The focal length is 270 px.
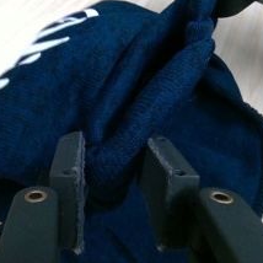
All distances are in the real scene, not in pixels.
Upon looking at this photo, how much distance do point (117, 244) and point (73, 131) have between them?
80 mm

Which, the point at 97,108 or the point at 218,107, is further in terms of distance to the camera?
the point at 218,107

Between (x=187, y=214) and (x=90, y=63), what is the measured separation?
0.089 meters

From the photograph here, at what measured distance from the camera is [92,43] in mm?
139

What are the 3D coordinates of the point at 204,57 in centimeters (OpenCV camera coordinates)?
(3.3, -3.4, 13.0)

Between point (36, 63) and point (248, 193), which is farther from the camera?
point (248, 193)

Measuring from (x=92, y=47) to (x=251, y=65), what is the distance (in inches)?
8.27

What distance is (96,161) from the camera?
0.322ft

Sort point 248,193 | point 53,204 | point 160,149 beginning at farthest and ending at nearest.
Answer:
point 248,193 → point 160,149 → point 53,204

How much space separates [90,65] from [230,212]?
0.317 ft

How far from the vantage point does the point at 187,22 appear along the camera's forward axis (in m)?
0.149

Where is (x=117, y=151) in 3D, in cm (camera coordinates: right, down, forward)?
(-0.6, 0.7, 9.9)

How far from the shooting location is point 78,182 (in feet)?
0.252

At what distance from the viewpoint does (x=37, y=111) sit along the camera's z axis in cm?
12.4

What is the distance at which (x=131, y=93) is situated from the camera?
132 millimetres

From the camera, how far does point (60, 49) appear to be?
13.4 cm

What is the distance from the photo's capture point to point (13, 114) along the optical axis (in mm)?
121

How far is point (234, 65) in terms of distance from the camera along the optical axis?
28.6 cm

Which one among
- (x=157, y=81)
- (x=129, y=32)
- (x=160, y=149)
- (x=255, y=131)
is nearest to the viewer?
(x=160, y=149)

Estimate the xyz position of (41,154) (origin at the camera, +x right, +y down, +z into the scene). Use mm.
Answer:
(-36, 9, 103)

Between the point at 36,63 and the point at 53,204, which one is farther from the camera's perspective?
the point at 36,63

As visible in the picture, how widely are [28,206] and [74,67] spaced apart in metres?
0.088

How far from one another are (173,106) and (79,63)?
0.053 m
